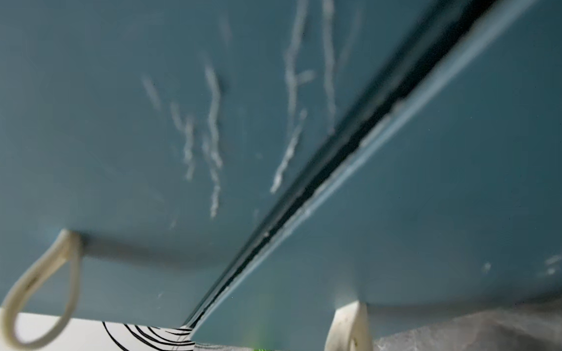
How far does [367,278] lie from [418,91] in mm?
51

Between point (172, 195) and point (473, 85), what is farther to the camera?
point (172, 195)

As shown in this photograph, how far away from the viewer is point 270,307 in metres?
0.104

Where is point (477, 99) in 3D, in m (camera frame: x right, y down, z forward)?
(0.024, -0.008, 0.038)

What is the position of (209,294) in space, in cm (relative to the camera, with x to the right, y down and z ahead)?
(-2.2, 3.5, 10.6)

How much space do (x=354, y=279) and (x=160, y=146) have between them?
5.4 cm

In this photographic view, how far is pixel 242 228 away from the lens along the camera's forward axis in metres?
0.070

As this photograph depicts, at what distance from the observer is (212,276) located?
0.094 metres

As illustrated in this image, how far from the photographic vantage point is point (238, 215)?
0.216ft

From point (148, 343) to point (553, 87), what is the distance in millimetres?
780

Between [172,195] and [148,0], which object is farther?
[172,195]

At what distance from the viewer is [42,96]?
4.7 centimetres

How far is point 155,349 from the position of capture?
685 millimetres

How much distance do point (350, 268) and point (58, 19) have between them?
64 mm

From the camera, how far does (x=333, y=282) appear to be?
83mm

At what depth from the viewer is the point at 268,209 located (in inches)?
2.49

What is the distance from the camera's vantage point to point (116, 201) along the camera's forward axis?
63mm

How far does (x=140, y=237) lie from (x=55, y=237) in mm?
17

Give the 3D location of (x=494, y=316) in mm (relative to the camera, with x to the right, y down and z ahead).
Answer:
(63, 39, 87)

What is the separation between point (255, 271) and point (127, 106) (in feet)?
0.166

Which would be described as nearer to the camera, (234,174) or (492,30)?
(492,30)
